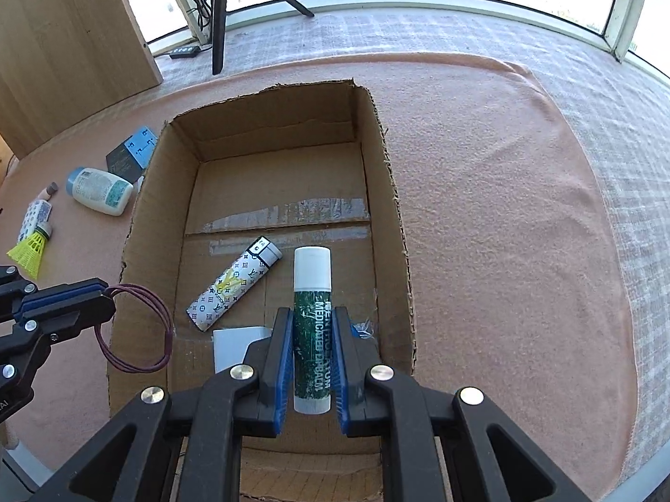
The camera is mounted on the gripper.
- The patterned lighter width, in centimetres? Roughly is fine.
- Approximately 2 centimetres.
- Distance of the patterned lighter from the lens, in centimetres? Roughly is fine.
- Roughly 20 centimetres.
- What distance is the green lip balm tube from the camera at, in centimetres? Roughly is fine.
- I'd say 12 centimetres.
